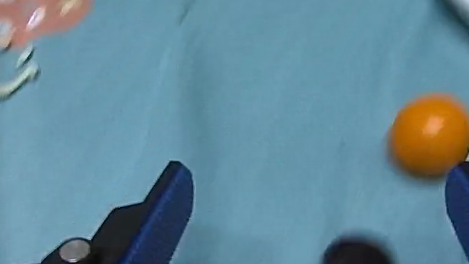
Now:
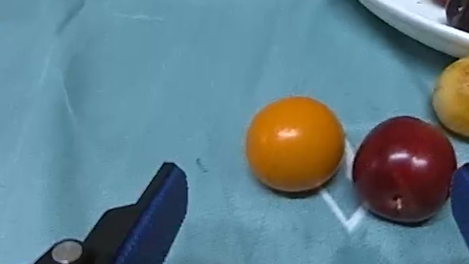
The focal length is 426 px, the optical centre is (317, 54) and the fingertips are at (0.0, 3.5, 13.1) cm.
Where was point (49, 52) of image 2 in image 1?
[169, 37]
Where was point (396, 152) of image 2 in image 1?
out of view
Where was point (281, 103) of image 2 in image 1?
[426, 99]
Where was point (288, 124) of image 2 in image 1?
[434, 117]
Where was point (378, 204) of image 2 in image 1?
out of view
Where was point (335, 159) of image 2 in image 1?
[466, 149]
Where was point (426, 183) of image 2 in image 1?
out of view
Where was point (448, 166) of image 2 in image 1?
out of view
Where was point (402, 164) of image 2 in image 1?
out of view
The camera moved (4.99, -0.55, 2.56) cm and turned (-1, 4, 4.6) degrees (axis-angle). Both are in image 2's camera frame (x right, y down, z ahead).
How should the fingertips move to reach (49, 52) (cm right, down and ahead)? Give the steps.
Match in image 1: (169, 37)
Lens distortion: too large to triangulate
Estimated depth ≈ 21.7 cm
Right of the camera ≈ -15.9 cm
Down from the camera ≈ -0.1 cm
Offset = (right, down, depth) - fingertips = (-15.9, -0.1, 21.7) - (0.0, 3.5, 13.1) = (-15.9, -3.6, 8.6) cm
Between the fingers? no
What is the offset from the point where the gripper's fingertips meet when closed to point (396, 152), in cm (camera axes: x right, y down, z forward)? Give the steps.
Match in image 1: out of view, so can't triangulate
Estimated depth ≈ 14.3 cm
Right of the camera = (x - centre x) · depth / focal length = (396 - 317) · 14.3 / 426 = 2.7 cm
Down from the camera = (y - centre y) · depth / focal length = (152 - 54) · 14.3 / 426 = 3.3 cm
Offset = (right, down, depth) - fingertips = (2.7, 3.3, 14.3) - (0.0, 3.5, 13.1) = (2.7, -0.2, 1.2) cm
Between the fingers? maybe
